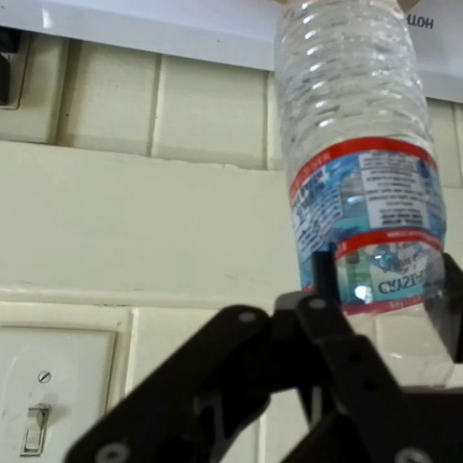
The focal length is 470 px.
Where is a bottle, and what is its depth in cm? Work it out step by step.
Location: (356, 140)
Endpoints: (286, 170), (432, 149)
Size in the image = √((432 − 286)² + (170 − 149)²) = 148 px
Physical size ≈ 5.5 cm
Distance = focal length × physical size ÷ size in the image = 470 × 5.5 ÷ 148 = 17.5 cm
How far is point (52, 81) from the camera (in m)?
0.32
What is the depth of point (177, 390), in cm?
9.2
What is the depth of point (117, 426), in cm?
8.4
